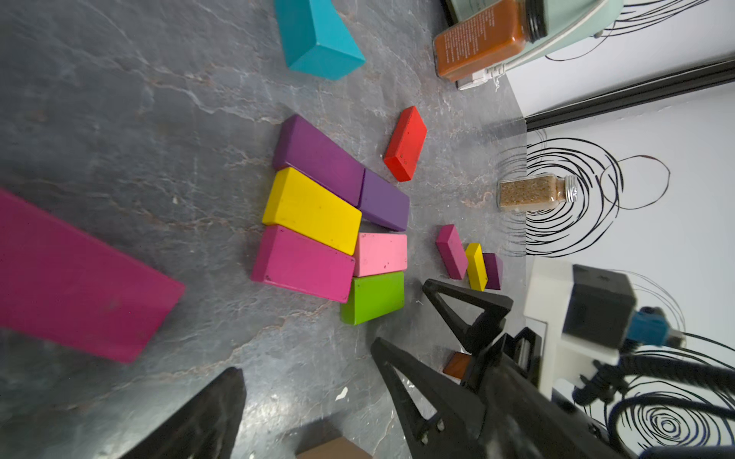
Need to know if pixel [325, 77] is further from the camera than the loose magenta brick at [79, 278].
Answer:
Yes.
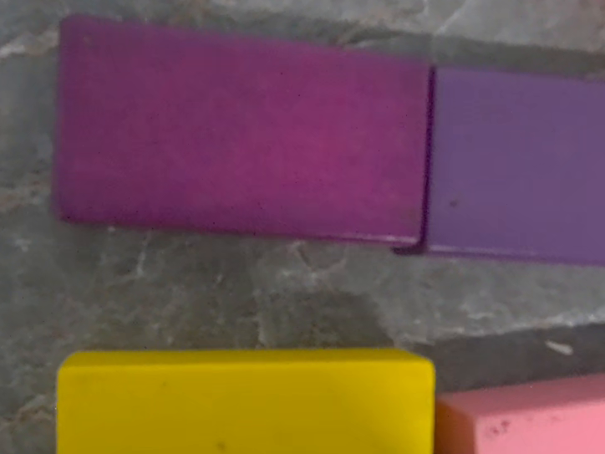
Need to know if pixel [396, 277] is further from the camera than pixel [96, 380].
Answer:
Yes.
